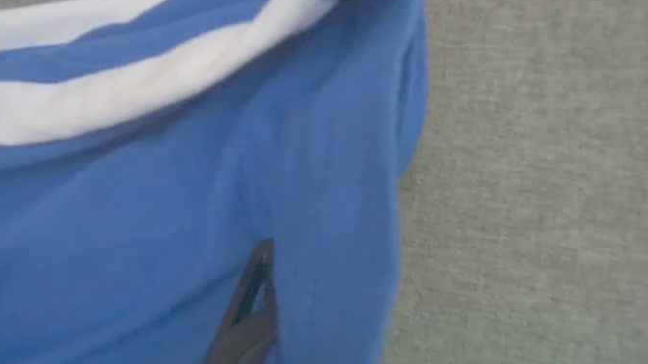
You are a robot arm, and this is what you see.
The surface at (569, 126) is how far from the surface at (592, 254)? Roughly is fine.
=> 3 cm
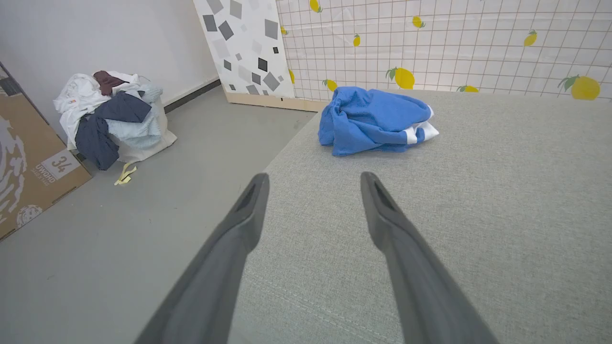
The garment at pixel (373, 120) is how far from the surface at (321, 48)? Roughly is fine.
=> 86 cm
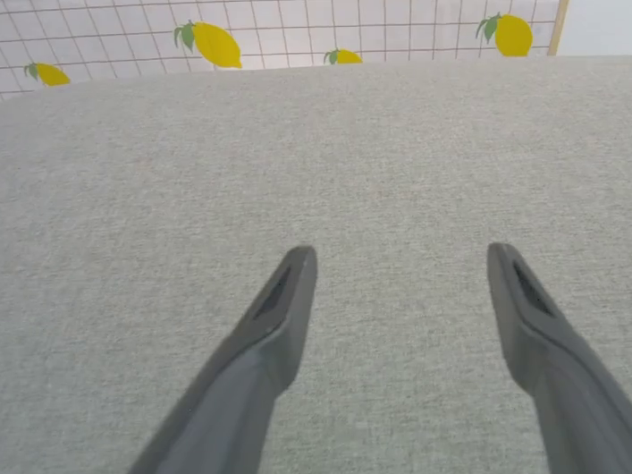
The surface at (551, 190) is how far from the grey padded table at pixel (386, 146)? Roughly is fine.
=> 10 cm
